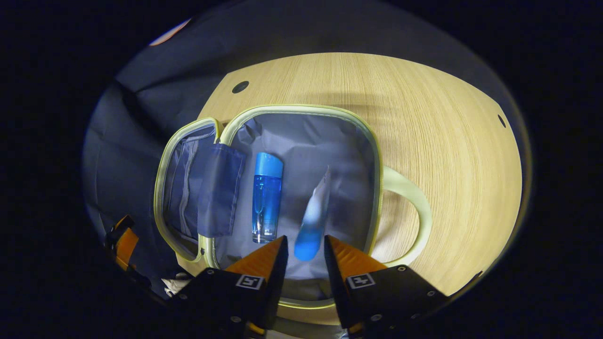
Question: Find the real distance, not the image one, between the blue bottle seen at (266, 197) and the suitcase seen at (301, 108). Give it in centimetres.
Answer: 14.5 centimetres

Question: What's the camera's distance to the suitcase seen at (301, 108)? Give it in centimetres.
Answer: 17.9 centimetres

Question: Let me know the depth of the point at (385, 117). Give it in centimetres.
Answer: 21.4 centimetres

Question: What's nearer the camera in this picture, the point at (309, 83) or the blue bottle seen at (266, 197)?
Answer: the blue bottle seen at (266, 197)

Question: How distant is the point at (385, 117) from the point at (309, 83)? Give it in centimetres.
Answer: 17.7 centimetres

Question: How far back from the lens is the point at (212, 146)? Give it in centimetres.
Answer: 19.9 centimetres

Question: Estimate depth: the point at (202, 135). Give it in centimetres.
Answer: 27.0 centimetres

